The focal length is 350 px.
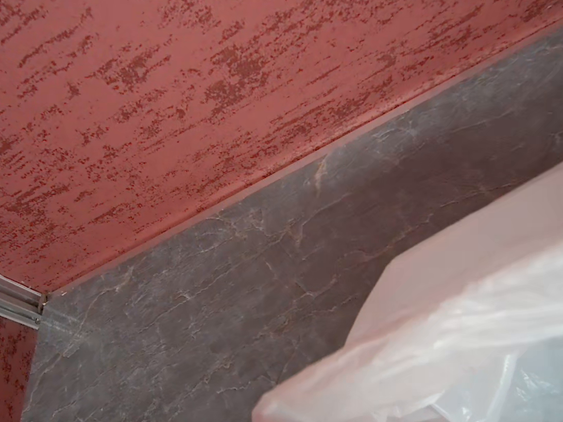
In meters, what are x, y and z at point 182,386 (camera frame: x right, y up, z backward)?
(-0.096, -0.160, -0.317)

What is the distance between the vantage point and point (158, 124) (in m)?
0.366

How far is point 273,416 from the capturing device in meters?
0.089

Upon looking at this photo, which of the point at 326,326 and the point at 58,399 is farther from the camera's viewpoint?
the point at 58,399

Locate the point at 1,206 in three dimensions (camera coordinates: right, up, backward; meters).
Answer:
(-0.329, 0.004, -0.388)

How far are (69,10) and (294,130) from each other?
9.28 inches

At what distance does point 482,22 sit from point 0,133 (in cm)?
48.9

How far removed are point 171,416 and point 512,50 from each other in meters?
0.474

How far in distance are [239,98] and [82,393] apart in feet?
1.142

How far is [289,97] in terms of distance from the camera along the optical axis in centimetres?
38.1

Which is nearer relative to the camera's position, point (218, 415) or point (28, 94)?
point (218, 415)

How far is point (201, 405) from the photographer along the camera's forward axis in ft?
0.981

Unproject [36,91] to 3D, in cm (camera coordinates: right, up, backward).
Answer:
(-22.5, 10.1, -31.4)

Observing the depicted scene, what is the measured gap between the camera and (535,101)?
33.8 cm

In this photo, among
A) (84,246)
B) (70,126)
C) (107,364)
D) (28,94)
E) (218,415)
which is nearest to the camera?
(218,415)

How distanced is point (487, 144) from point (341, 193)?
13.4 cm

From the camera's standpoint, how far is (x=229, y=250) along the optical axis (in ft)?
1.272

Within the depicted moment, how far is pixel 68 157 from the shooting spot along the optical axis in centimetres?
36.7

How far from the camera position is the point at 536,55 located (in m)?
0.364

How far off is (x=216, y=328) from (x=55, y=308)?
27.7cm

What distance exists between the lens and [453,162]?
1.103 feet

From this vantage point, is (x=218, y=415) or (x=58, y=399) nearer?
(x=218, y=415)

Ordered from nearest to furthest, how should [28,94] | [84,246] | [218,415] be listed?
[218,415], [28,94], [84,246]
